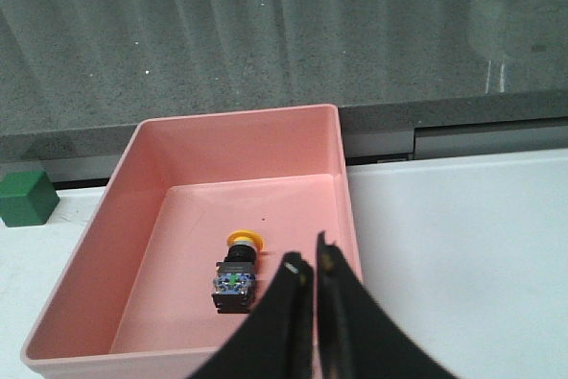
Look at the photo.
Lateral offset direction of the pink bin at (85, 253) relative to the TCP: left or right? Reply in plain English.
Hmm, left.

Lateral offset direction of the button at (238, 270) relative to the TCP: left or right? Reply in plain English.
Hmm, left.

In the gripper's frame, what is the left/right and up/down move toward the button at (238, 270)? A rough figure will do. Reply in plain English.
It's 68 mm left and 191 mm down.

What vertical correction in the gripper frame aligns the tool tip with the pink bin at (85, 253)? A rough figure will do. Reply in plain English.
You'd move 152 mm down.

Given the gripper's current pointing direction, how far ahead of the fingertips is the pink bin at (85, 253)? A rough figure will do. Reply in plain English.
Estimated 255 mm.

